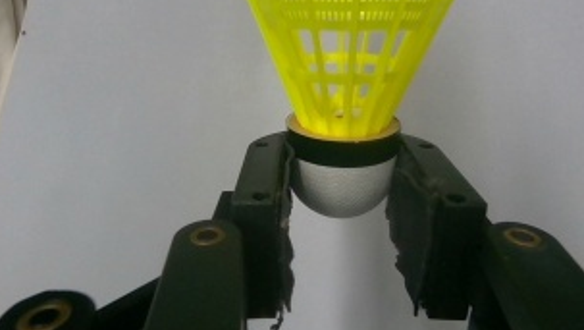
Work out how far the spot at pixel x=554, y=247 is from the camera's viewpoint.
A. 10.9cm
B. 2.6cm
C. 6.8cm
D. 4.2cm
C
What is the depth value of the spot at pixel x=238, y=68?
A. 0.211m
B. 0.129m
A
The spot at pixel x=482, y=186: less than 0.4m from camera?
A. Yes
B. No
A
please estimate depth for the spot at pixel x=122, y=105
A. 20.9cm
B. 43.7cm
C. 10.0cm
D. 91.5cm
A
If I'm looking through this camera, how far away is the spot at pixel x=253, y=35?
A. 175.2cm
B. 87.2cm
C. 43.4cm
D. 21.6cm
D
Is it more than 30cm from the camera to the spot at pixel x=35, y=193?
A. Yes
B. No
B
